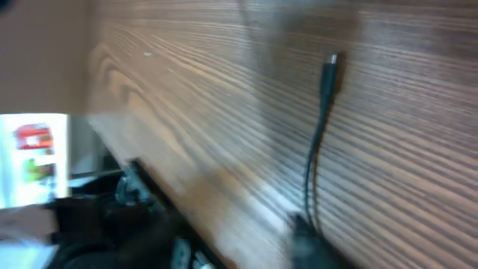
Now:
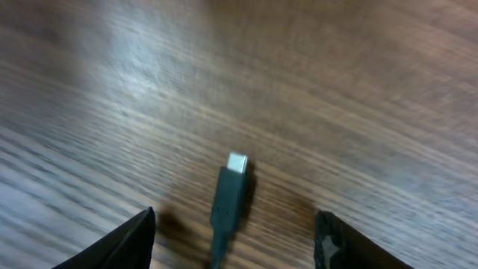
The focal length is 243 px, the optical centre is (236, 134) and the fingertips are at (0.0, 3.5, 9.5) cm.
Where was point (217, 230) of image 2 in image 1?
[320, 95]
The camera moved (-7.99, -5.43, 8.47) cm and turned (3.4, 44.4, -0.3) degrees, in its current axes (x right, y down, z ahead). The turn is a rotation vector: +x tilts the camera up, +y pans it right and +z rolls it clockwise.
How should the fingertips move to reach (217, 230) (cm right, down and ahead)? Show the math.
Same point in image 1: (320, 95)
Lens distortion: small
With the camera's turn undone = (320, 95) rotated by (-3.4, -44.4, 0.3) degrees = (121, 109)
Shift in y = 109 - 230 = -121 px
Pixels from centre = 109 - 134 = -25 px
Depth = (focal length · move down - pixels from centre · move ahead) / shift = (243 · (-5.43) - (-25) · 8.47) / (-121) = (-1319.49 - (-211.75)) / (-121) = -1107.74 / (-121) = 9.2 cm
Right of the camera = (x - centre x) · depth / focal length = (217 - 236) · 9.2 / 243 = -0.7 cm
Down from the camera = (y - centre y) · depth / focal length = (230 - 134) · 9.2 / 243 = 3.6 cm
Offset = (right, down, depth) - fingertips = (-0.7, 3.6, 9.2) - (0.0, 3.5, 9.5) = (-0.7, 0.1, -0.3) cm
Would closing now pinch that exact spot? yes
